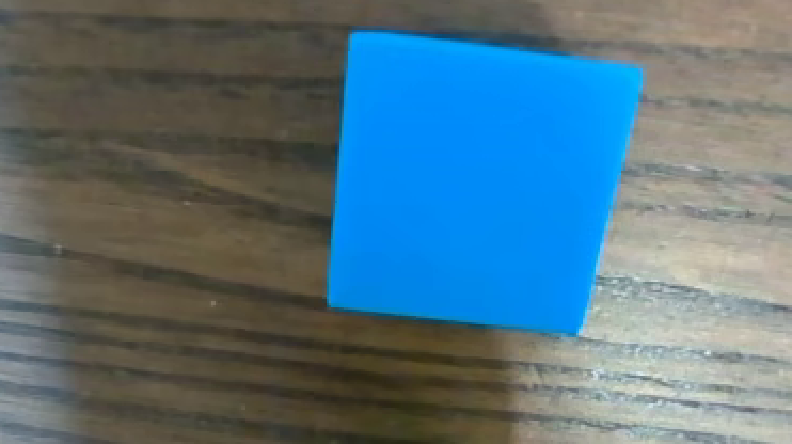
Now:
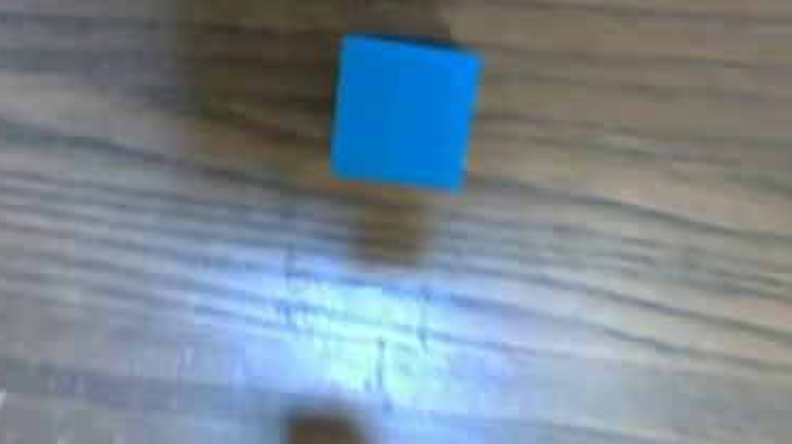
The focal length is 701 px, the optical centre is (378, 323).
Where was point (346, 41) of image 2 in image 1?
[357, 40]
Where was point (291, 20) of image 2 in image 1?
[253, 2]
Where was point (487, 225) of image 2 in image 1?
[602, 353]
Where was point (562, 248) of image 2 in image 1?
[729, 389]
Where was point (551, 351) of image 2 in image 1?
out of view
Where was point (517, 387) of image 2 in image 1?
out of view
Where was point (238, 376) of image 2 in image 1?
out of view
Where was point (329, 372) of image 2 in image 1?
out of view
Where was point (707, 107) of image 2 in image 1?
out of view
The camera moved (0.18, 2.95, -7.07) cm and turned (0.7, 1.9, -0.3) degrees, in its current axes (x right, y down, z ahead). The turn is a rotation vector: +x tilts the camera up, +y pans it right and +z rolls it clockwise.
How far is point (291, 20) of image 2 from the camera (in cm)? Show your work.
Same point in image 1: (253, 2)
Lens distortion: small
Corrected for the turn = (253, 2) rotated by (-0.7, -1.9, 0.3) degrees = (231, 10)
Disparity in x = 231 − 291 = -60 px
Pixels from centre = 231 − 378 = -147 px
Depth = (focal length × move right − pixels from centre × move ahead) ÷ disparity = (701 × 0.18 − (-147) × (-7.07)) ÷ (-60) = (126.18 − 1039.29) ÷ (-60) = -913.11 ÷ (-60) = 15.2 cm
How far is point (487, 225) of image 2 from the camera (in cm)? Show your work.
Same point in image 1: (602, 353)
Lens distortion: small
Corrected for the turn = (602, 353) rotated by (-0.7, -1.9, 0.3) degrees = (577, 362)
Disparity in y = 362 − 225 = 137 px
Pixels from centre = 362 − 323 = 39 px
Depth = (focal length × move down − pixels from centre × move ahead) ÷ disparity = (701 × 2.95 − 39 × (-7.07)) ÷ 137 = (2067.95 − (-275.73)) ÷ 137 = 2343.68 ÷ 137 = 17.1 cm
